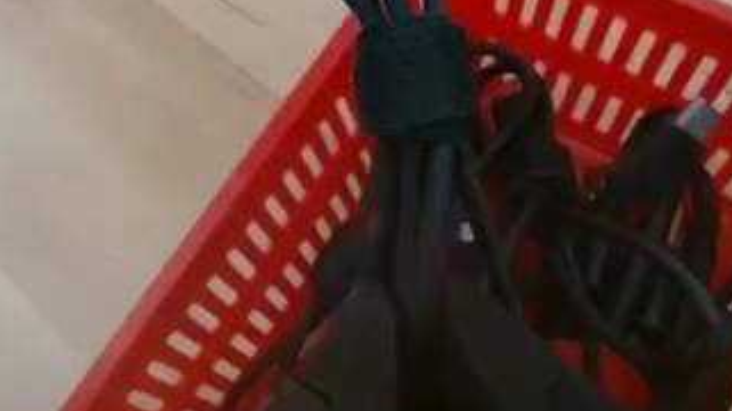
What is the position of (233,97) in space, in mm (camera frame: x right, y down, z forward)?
(-40, -33, 223)

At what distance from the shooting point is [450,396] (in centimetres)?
8.2

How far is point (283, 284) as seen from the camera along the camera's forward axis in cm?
17.5

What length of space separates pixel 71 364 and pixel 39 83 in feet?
0.300

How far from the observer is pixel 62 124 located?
0.225 m

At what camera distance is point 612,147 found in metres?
0.200

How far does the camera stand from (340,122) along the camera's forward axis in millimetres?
167

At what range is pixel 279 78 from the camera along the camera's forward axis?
8.82 inches

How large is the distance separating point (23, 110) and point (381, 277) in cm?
16.5

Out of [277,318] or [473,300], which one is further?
[277,318]

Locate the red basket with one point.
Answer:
[295,332]

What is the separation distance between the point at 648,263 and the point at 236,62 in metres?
0.136

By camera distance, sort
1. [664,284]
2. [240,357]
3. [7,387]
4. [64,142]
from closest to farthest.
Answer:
[664,284] → [240,357] → [7,387] → [64,142]

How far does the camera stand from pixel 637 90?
181 mm

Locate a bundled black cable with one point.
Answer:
[409,81]

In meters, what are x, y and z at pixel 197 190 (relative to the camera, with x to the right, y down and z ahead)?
(-0.049, -0.004, 0.214)

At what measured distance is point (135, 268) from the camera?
207 millimetres

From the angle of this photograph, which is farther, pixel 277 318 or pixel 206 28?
pixel 206 28
